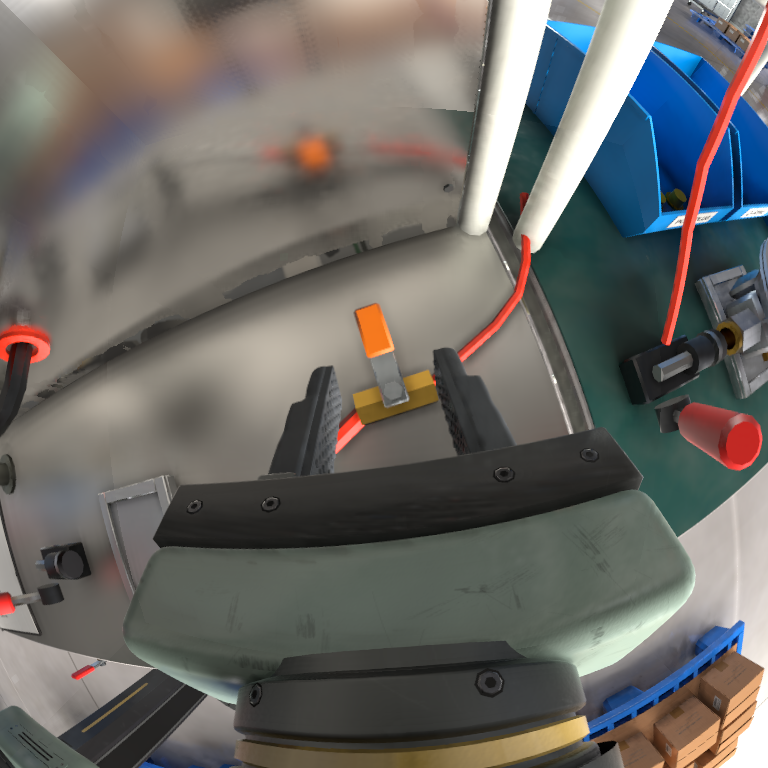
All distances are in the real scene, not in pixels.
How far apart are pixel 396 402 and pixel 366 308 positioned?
6.4cm

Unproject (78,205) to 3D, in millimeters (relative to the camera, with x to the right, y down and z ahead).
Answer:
(-166, -97, 123)

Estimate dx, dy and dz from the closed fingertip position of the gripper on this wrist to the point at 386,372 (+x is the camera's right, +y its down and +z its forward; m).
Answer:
(0.001, -0.003, 0.056)

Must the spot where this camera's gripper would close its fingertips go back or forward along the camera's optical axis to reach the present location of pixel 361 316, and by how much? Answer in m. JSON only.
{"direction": "forward", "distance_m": 0.061}

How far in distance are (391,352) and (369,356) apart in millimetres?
14

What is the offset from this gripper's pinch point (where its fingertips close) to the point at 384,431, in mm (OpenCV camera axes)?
(-1, 40, 100)

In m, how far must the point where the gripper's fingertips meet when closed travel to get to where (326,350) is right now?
0.125

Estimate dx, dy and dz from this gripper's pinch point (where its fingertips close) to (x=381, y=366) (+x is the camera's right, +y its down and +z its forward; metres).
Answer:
(-0.002, -0.007, 0.057)

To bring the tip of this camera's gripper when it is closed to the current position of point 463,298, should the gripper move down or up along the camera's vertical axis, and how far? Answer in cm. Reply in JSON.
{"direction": "up", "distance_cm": 6.6}

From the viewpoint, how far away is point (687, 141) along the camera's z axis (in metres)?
0.225

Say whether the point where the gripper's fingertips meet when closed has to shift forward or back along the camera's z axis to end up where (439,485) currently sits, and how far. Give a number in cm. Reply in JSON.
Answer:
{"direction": "back", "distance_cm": 9.4}

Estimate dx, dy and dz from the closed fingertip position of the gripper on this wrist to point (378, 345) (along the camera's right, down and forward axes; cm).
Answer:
(-0.4, -2.0, 5.7)

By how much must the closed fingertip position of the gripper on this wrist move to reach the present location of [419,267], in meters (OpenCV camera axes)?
(0.029, -0.094, 0.120)

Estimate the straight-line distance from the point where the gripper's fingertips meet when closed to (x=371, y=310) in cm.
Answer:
7.6

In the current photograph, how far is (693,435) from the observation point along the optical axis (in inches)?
5.39

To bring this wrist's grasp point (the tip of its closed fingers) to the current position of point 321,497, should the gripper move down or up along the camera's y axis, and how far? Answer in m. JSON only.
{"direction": "down", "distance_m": 0.028}

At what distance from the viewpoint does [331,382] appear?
0.488 feet

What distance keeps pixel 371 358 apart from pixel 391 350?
0.014 metres

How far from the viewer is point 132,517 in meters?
0.256

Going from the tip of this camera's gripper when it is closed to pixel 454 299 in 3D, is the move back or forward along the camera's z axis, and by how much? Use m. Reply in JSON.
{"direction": "forward", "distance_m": 0.113}
